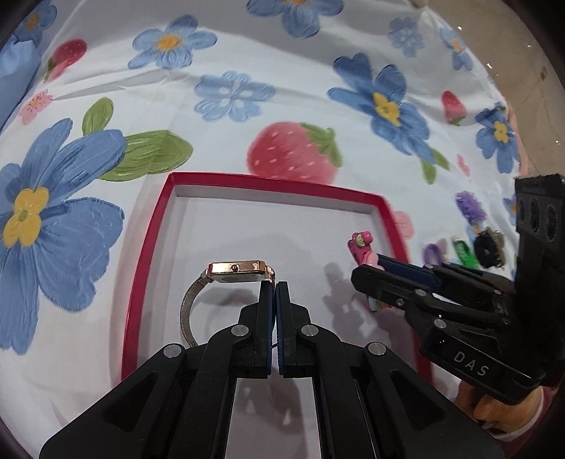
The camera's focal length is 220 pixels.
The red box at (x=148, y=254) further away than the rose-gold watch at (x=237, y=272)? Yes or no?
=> Yes
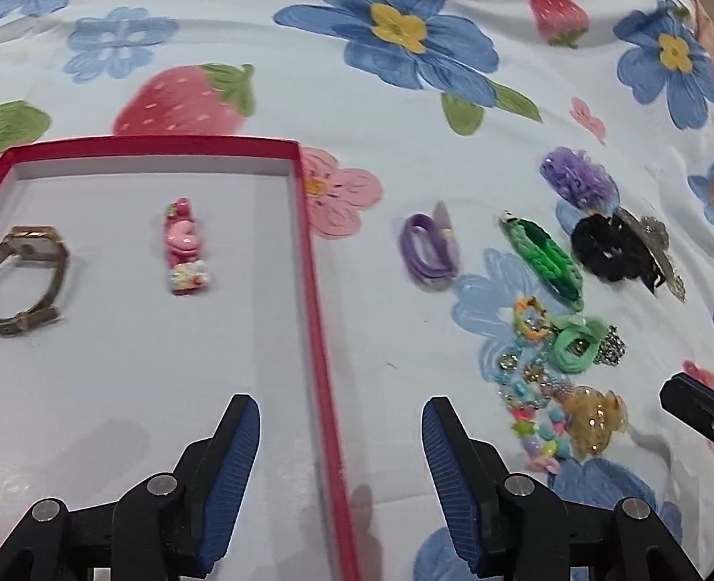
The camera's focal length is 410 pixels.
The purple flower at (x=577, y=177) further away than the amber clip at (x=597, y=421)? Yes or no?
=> Yes
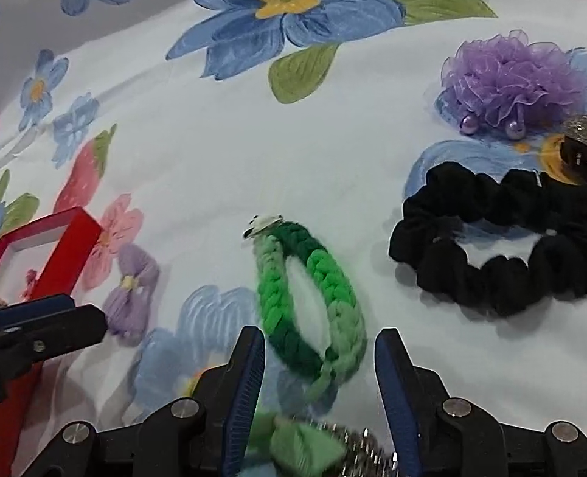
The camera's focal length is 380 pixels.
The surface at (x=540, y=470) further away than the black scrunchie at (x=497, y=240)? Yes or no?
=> No
